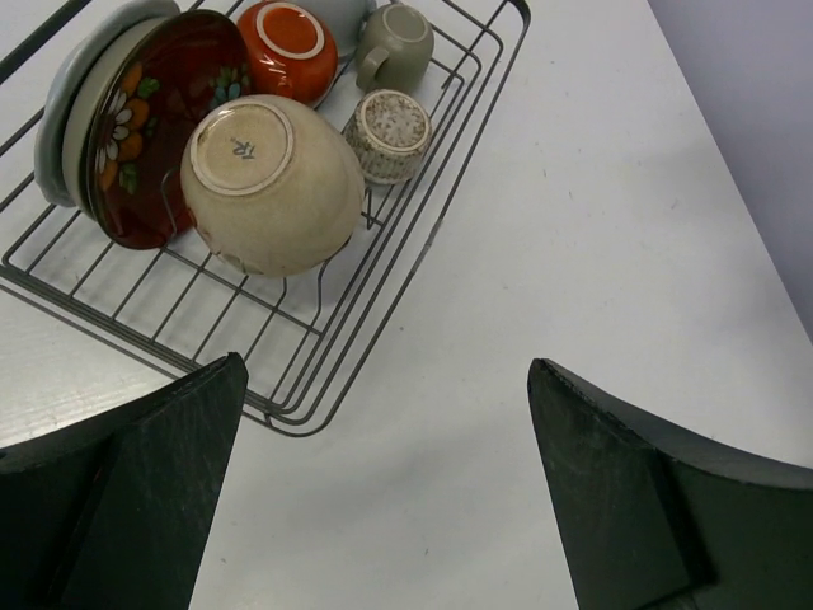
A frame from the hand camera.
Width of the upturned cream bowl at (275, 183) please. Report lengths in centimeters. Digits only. 10.7
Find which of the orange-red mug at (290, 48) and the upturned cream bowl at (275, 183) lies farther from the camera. orange-red mug
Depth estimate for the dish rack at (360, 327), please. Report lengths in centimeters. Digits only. 41.4
